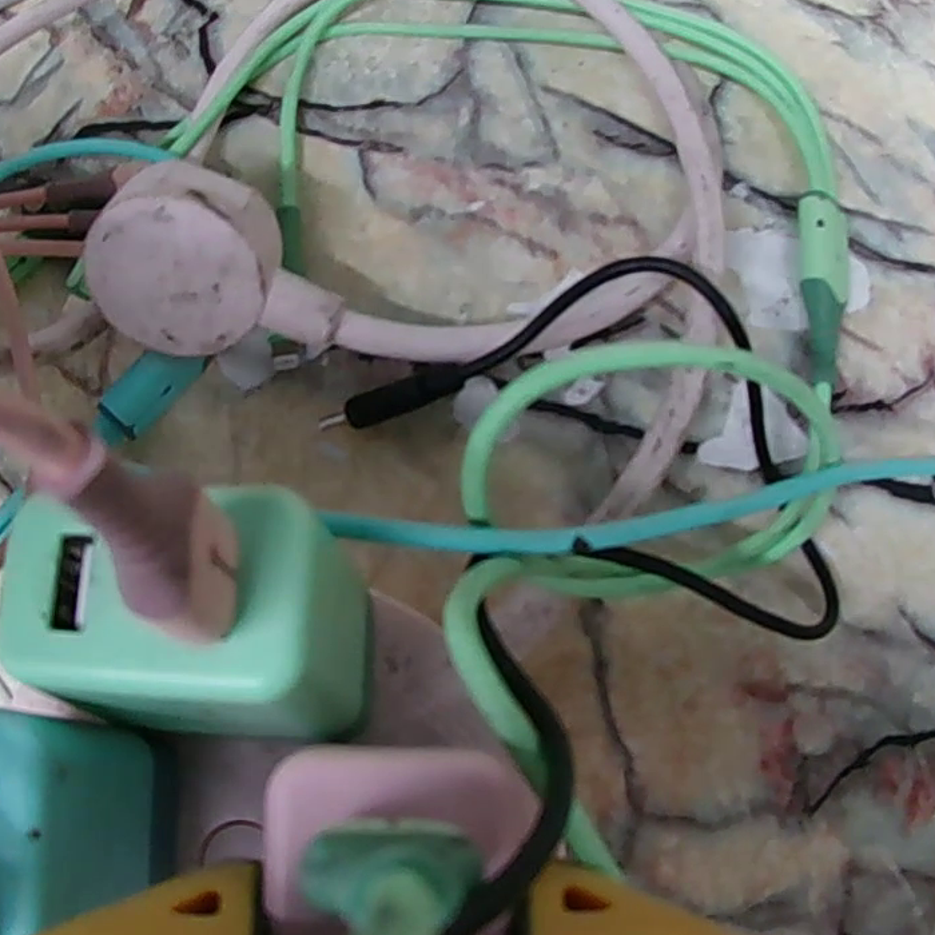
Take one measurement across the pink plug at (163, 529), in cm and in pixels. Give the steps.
Real size ~ 1.1 cm
Opposite edges: (113, 567), (206, 498)
Apparent size = sqrt((206 - 113)**2 + (567 - 498)**2) = 116 px
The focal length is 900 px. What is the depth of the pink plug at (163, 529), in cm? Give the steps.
Depth = focal length * real size / apparent size = 900 * 1.1 / 116 = 8.5 cm
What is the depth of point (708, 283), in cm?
17.1
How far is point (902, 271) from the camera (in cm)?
17.6
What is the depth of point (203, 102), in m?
0.208
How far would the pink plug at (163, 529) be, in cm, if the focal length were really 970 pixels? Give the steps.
Depth = focal length * real size / apparent size = 970 * 1.1 / 116 = 9.2 cm
